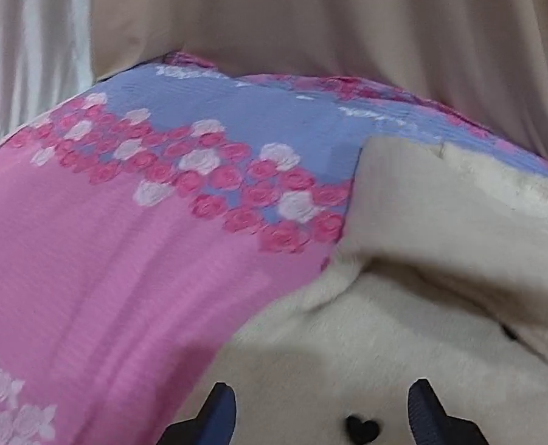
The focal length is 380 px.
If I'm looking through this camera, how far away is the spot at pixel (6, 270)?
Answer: I'd estimate 25.1 centimeters.
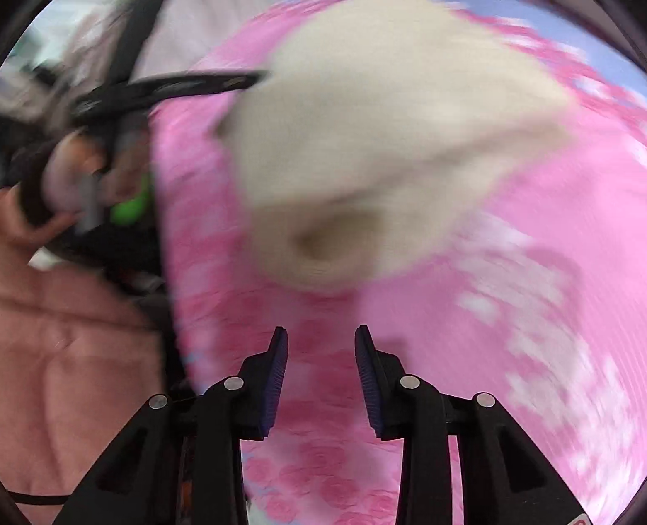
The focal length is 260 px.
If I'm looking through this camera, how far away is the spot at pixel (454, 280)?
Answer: I'd estimate 14.5 centimeters.
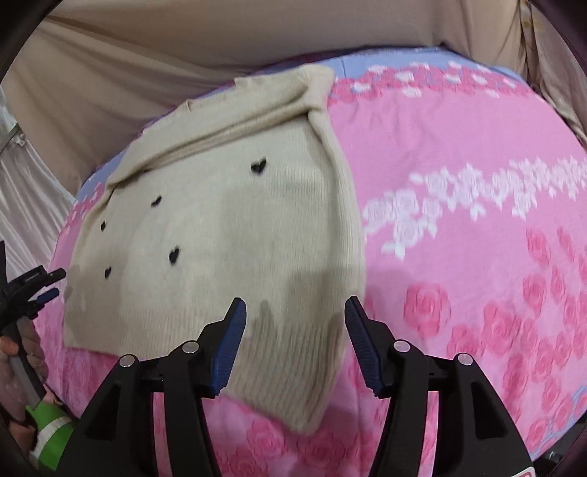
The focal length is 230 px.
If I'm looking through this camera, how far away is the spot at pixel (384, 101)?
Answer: I'd estimate 25.8 centimeters.
